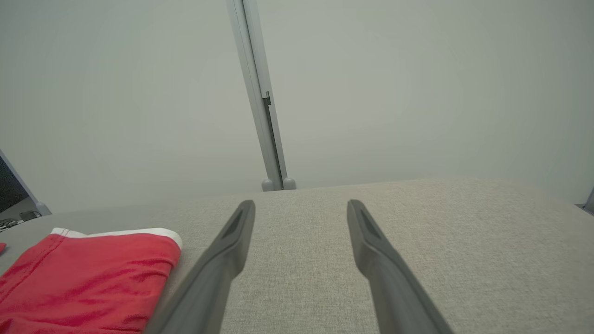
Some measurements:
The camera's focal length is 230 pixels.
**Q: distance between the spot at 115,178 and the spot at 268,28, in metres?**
0.738 m.

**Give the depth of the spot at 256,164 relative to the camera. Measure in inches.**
29.2 in.

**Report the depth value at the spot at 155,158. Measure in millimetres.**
763 mm.

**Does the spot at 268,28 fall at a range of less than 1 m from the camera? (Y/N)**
Y.

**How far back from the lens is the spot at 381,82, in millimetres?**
583 mm.

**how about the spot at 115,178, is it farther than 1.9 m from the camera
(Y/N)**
N.

